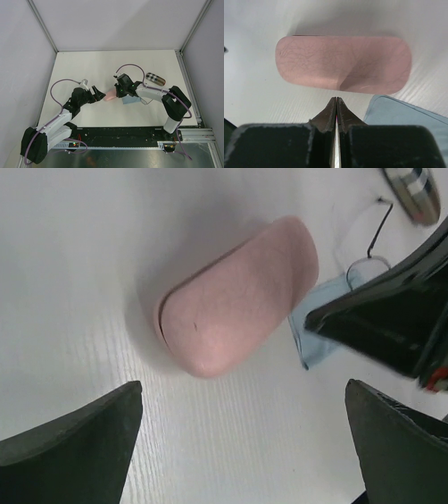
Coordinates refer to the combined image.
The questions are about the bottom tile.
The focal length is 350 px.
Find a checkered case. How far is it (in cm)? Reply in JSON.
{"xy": [410, 173], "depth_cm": 42.9}
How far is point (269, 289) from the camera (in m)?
0.242
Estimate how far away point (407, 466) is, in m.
0.094
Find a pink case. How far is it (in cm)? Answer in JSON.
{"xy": [234, 299], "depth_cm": 22.4}
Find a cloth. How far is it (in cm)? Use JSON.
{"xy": [312, 346], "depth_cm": 33.4}
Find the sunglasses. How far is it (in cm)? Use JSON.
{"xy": [381, 223], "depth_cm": 44.0}
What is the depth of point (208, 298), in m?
0.211
